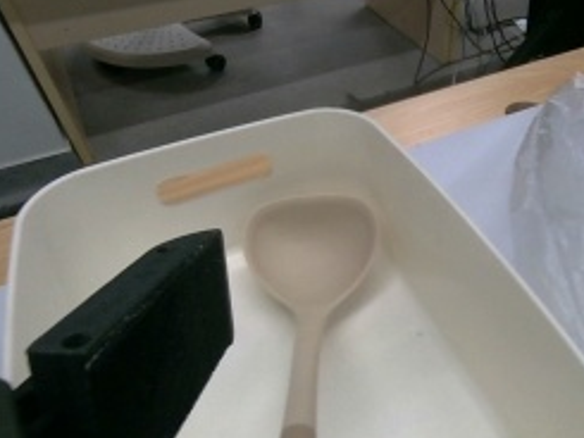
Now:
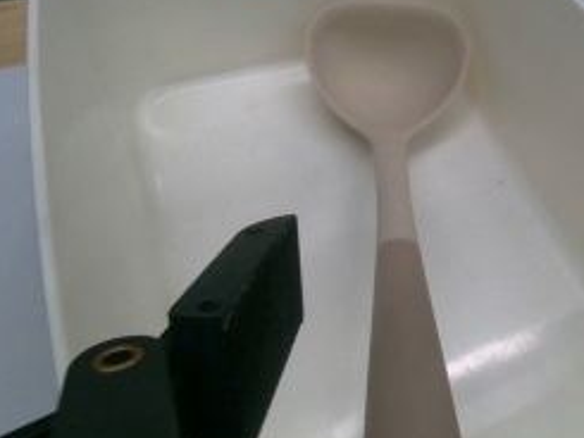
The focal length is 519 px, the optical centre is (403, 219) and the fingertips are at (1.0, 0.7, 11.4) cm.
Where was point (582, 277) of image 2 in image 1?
[490, 417]
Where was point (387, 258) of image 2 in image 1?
out of view
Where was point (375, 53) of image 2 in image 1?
[302, 237]
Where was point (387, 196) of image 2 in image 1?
[298, 374]
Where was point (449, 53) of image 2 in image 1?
[363, 231]
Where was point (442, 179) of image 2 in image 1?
[365, 340]
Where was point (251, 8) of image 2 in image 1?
[196, 215]
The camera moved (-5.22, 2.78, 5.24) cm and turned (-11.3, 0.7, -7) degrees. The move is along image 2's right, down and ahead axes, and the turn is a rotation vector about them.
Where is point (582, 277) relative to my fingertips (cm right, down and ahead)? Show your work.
Match in image 1: (490, 417)
Lens distortion: small
With the camera's turn undone = (490, 417) rotated by (11.3, -0.7, 7) degrees = (462, 315)
Shift in x = 462 - 582 = -120 px
Pixels from centre = 462 - 403 = 59 px
Depth = (focal length * move right - pixels from centre * move ahead) / shift = (519 * (-5.22) - 59 * 5.24) / (-120) = (-2709.18 - 309.16) / (-120) = -3018.34 / (-120) = 25.2 cm
Right of the camera = (x - centre x) * depth / focal length = (582 - 403) * 25.2 / 519 = 8.7 cm
Down from the camera = (y - centre y) * depth / focal length = (277 - 219) * 25.2 / 519 = 2.8 cm
Offset = (right, down, depth) - fingertips = (8.7, 2.8, 25.2) - (1.0, 0.7, 11.4) = (7.7, 2.1, 13.8) cm
If I closed now, would that point be between the fingertips? no
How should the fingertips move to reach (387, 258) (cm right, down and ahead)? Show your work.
Match in image 1: out of view, so can't triangulate
Depth by eye ~ 15.9 cm
Right of the camera = (x - centre x) * depth / focal length = (387 - 403) * 15.9 / 519 = -0.5 cm
Down from the camera = (y - centre y) * depth / focal length = (258 - 219) * 15.9 / 519 = 1.2 cm
Offset = (right, down, depth) - fingertips = (-0.5, 1.2, 15.9) - (1.0, 0.7, 11.4) = (-1.5, 0.5, 4.5) cm
If I closed now, would that point be between the fingertips? no
